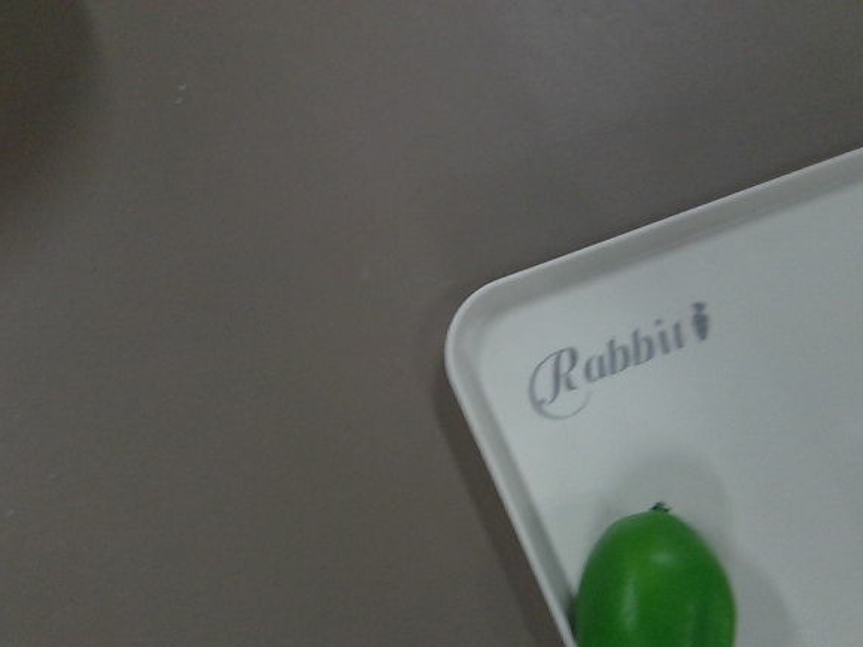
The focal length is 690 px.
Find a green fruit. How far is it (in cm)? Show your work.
Position in the image: (655, 611)
Edges: (579, 643), (729, 585)
Size in the image = sqrt((729 - 579)^2 + (643 - 585)^2) = 161 px
True size: about 5.6 cm
Distance = focal length * true size / size in the image = 690 * 5.6 / 161 = 24.0 cm
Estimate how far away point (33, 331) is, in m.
0.291
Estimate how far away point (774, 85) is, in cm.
32.8
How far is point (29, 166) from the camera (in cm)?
30.8
